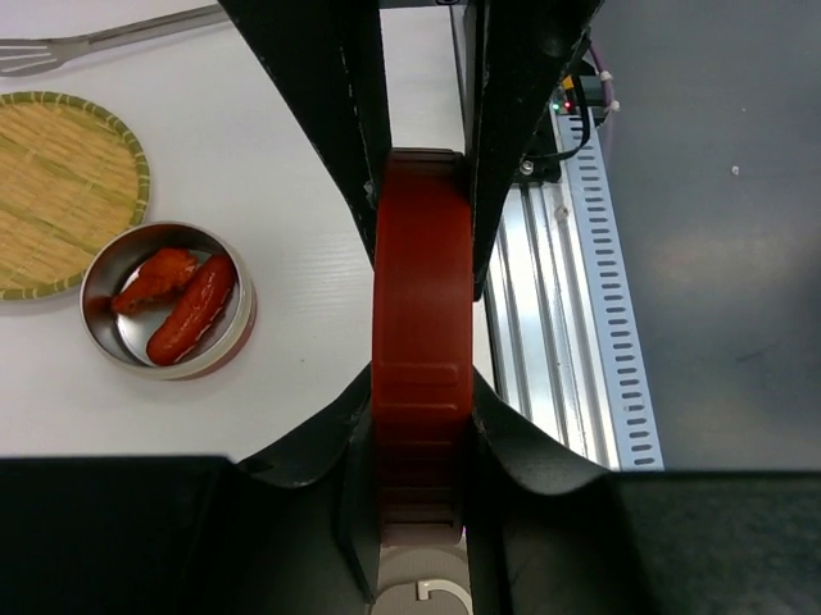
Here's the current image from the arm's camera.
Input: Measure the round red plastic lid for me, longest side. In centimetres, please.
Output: 9.2 centimeters.
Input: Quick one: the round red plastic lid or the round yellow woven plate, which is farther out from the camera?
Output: The round yellow woven plate.
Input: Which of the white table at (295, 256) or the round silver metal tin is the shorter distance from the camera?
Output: The round silver metal tin.
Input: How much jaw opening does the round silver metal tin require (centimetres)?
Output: 11.8 centimeters.
